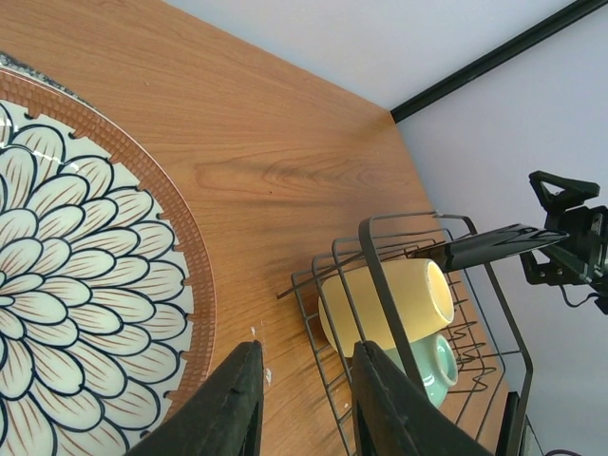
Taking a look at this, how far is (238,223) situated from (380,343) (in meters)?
0.165

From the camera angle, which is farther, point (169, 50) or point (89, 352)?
point (169, 50)

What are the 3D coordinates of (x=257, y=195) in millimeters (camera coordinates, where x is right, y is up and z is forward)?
(-44, 35, 382)

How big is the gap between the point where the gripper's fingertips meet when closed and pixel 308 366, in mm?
267

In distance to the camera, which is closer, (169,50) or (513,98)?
(169,50)

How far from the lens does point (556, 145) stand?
78.2 cm

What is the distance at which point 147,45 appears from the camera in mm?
337

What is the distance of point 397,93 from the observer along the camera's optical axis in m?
0.852

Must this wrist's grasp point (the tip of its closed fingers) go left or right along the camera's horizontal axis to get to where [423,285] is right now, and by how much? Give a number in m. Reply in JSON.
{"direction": "right", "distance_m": 0.098}

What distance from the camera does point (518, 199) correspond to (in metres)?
0.828

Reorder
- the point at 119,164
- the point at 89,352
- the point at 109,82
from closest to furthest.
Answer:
the point at 89,352, the point at 119,164, the point at 109,82

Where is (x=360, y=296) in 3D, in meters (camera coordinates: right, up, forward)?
(0.052, -0.060, 0.327)

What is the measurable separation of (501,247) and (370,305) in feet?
0.716

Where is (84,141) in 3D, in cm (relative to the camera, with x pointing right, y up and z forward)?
(-11.9, 4.8, 20.1)

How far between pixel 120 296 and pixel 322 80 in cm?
54.7

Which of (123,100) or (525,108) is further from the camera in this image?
(525,108)

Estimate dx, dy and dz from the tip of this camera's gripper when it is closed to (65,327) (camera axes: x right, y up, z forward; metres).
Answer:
(-0.116, -0.013, 0.083)

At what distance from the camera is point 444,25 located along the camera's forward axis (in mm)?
639

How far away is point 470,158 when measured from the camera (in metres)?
0.874

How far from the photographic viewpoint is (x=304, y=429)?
0.312 meters

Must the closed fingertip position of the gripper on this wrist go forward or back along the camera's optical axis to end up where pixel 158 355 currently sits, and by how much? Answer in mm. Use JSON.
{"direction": "forward", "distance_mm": 103}

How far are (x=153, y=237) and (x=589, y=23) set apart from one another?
3.069 feet

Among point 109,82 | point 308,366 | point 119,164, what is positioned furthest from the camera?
point 308,366

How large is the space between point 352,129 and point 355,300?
1.371 ft

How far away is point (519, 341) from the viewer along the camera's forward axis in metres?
0.569

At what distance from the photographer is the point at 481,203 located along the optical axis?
87.0 centimetres

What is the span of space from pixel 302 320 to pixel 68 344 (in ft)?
0.723
